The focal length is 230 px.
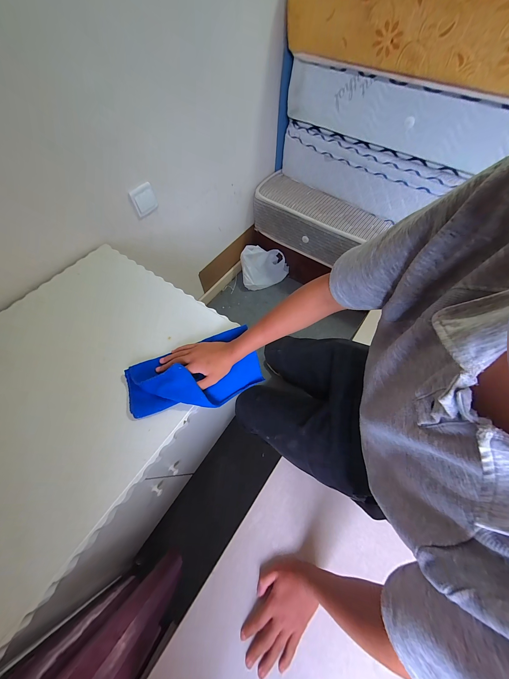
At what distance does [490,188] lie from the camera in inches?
7.16

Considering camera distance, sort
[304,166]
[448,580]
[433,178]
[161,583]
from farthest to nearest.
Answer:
[304,166] → [433,178] → [161,583] → [448,580]

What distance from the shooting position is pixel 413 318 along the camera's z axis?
0.909 feet

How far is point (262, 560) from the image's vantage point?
48.4cm

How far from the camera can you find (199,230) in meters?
1.14

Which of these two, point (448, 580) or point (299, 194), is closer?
point (448, 580)

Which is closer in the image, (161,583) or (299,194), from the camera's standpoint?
(161,583)

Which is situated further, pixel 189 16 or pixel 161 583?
pixel 161 583

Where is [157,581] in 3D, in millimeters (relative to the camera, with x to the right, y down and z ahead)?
(-276, 688, 650)

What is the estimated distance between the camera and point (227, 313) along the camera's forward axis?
4.516 ft

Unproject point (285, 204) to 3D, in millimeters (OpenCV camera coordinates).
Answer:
(154, -679, 1148)

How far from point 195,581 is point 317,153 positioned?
1843 mm

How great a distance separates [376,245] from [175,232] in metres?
1.03

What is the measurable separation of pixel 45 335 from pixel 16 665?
0.71 metres

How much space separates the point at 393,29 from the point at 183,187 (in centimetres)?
83.7

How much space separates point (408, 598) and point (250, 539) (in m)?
0.36

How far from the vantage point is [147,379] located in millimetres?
485

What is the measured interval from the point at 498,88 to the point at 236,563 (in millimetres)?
1390

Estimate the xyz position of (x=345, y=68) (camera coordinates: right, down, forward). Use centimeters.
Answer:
(33.6, -100.1, 84.4)

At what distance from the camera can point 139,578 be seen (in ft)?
2.62

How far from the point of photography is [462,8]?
631 millimetres

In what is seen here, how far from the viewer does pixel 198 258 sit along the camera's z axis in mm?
1221

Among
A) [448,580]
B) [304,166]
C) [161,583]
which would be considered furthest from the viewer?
[304,166]
